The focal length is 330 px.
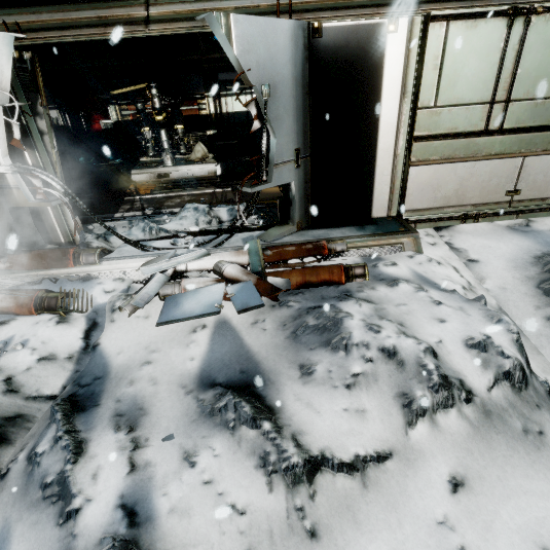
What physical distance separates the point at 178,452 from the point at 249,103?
3.83 m

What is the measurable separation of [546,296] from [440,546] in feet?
11.1

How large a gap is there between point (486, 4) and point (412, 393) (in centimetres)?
524

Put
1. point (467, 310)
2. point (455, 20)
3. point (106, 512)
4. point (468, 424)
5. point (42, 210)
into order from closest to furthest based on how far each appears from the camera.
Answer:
point (106, 512) < point (468, 424) < point (467, 310) < point (455, 20) < point (42, 210)

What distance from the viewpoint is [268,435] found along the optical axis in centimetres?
229

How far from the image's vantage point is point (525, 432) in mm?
2647

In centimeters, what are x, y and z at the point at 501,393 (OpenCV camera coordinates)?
(190, 100, 276)

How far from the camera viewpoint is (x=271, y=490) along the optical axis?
2.18m

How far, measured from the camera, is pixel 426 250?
5.05 meters

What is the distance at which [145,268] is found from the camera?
4.35 metres

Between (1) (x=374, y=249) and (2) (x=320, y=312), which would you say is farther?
(1) (x=374, y=249)

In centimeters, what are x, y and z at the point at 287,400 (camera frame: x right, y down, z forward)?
(10, 103, 268)

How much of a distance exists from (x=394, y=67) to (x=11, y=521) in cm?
623

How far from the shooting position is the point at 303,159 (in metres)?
4.91

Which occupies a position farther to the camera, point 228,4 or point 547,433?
point 228,4

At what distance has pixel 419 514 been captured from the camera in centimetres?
218

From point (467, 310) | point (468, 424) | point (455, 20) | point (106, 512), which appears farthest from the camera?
point (455, 20)

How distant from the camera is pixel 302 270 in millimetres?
4134

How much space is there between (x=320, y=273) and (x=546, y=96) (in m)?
4.24

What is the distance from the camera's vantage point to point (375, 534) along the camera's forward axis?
2105 mm

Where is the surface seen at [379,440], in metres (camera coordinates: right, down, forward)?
(0.78, 1.23, 2.42)

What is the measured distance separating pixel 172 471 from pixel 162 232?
4.05 meters

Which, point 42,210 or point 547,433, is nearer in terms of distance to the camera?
point 547,433
